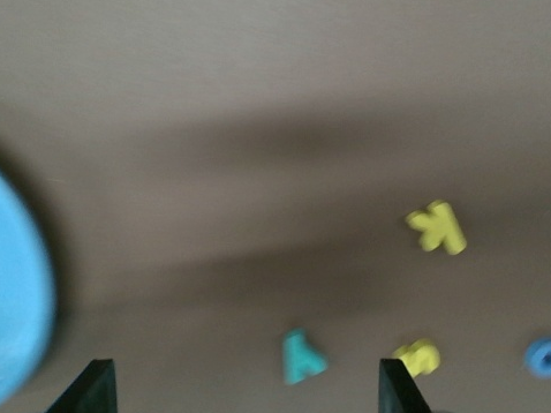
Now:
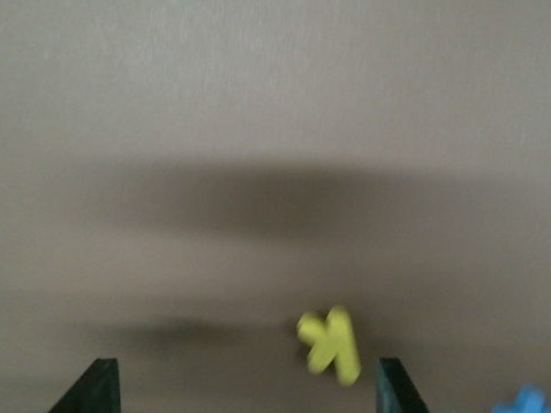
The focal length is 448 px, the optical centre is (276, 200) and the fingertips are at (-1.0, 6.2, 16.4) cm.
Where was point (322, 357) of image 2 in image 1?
[433, 239]
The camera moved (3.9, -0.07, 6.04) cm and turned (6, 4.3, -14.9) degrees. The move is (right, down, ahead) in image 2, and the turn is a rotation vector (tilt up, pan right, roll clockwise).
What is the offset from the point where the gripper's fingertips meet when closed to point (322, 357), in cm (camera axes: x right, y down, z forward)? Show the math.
In image 1: (433, 239)
Lens distortion: small
Corrected for the turn = (433, 239) rotated by (-6, -4.3, 14.9) degrees = (378, 320)
Shift in x = 378 - 322 = 56 px
Pixels from centre = 378 - 276 = 102 px
Depth = (focal length × move right - pixels from centre × move ahead) / shift = (448 × 3.9 - 102 × 6.04) / 56 = (1747.2 - 616.08) / 56 = 1131.12 / 56 = 20.2 cm
Right of the camera = (x - centre x) × depth / focal length = (322 - 276) × 20.2 / 448 = 2.1 cm
Down from the camera = (y - centre y) × depth / focal length = (357 - 200) × 20.2 / 448 = 7.1 cm
Offset = (right, down, depth) - fingertips = (2.1, 7.1, 20.2) - (-1.0, 6.2, 16.4) = (3.1, 0.9, 3.8) cm
Would the fingertips close on that exact spot? no
